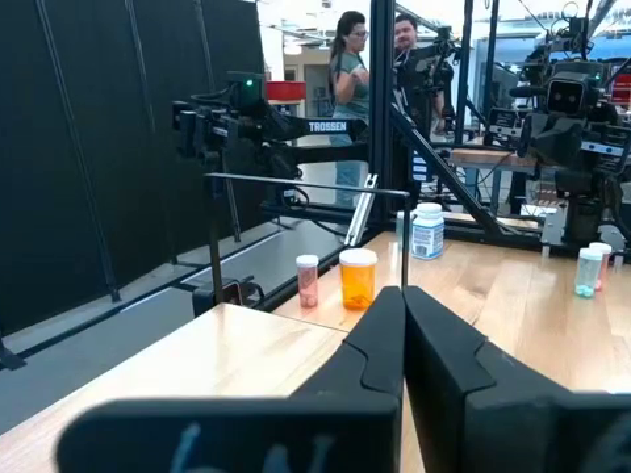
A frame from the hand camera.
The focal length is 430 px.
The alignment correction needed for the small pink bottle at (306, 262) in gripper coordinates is 0.089 m left and 0.158 m down.
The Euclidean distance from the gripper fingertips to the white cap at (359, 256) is 0.405 m.
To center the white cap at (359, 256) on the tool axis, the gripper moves 0.025 m left and 0.148 m down.
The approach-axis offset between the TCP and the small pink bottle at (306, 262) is 0.384 m.
